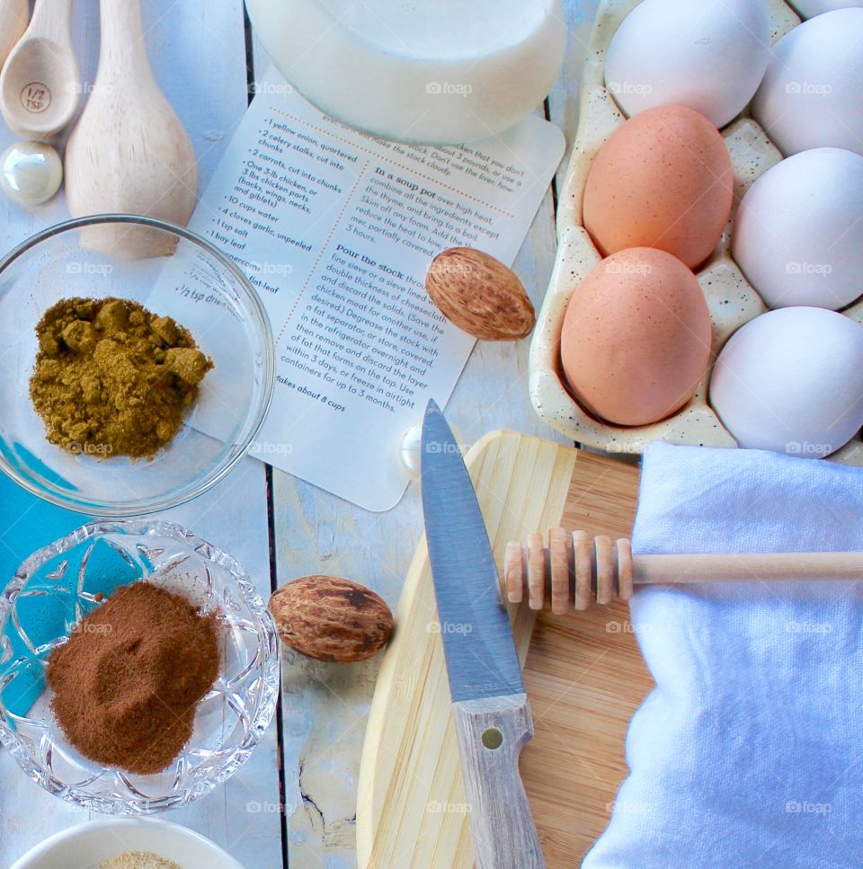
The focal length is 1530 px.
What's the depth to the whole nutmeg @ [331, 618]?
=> Approximately 481 millimetres.
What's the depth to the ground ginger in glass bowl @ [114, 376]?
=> Approximately 481 millimetres.
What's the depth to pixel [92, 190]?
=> Approximately 501 millimetres.
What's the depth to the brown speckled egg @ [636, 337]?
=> Approximately 458 millimetres.
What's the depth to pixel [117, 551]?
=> Approximately 491 millimetres.
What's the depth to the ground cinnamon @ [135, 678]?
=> Approximately 468 millimetres.
